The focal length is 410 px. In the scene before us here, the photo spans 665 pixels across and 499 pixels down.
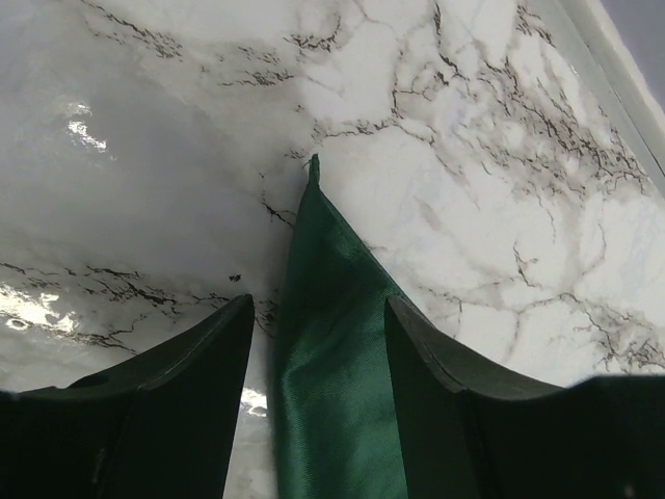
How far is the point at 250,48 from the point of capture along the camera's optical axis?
0.132 m

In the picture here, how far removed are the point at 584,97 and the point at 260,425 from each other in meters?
0.211

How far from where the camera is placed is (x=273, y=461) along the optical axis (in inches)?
6.92

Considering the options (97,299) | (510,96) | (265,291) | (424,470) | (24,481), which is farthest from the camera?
(510,96)

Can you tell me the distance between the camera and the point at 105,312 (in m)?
0.135

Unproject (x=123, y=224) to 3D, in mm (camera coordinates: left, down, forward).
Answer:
(68, -10, 130)

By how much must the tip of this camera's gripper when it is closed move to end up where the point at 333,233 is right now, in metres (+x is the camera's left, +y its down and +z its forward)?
(-0.005, -0.027, 0.008)

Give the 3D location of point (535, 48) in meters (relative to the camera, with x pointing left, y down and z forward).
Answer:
(-0.087, -0.089, 0.175)

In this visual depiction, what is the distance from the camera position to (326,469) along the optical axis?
18.3 cm

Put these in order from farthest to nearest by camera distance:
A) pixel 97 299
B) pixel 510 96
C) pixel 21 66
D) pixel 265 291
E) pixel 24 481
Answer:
pixel 510 96 > pixel 265 291 > pixel 97 299 > pixel 21 66 > pixel 24 481

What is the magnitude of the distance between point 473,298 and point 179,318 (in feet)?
0.436

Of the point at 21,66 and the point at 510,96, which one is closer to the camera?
the point at 21,66

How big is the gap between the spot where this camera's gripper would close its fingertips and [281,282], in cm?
1.8

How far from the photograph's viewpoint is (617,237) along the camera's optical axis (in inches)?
8.95

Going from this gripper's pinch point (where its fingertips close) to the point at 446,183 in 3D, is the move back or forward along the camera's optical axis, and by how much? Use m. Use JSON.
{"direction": "forward", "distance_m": 0.025}

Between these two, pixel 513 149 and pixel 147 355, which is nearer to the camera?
pixel 147 355

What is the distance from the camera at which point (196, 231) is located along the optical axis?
140 mm

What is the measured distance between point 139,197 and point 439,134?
11.6 centimetres

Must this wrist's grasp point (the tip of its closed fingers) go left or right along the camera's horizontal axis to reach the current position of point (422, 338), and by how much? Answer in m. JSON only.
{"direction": "right", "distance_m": 0.028}

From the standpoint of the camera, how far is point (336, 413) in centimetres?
17.8

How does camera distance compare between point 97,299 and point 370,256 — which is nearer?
point 97,299

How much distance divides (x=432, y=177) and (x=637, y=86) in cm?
13.1

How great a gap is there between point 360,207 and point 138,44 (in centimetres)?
9.1

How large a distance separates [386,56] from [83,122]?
10.4cm

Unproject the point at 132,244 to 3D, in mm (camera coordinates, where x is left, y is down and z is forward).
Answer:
(67, -3, 133)

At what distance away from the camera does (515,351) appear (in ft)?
0.715

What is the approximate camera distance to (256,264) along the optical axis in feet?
0.495
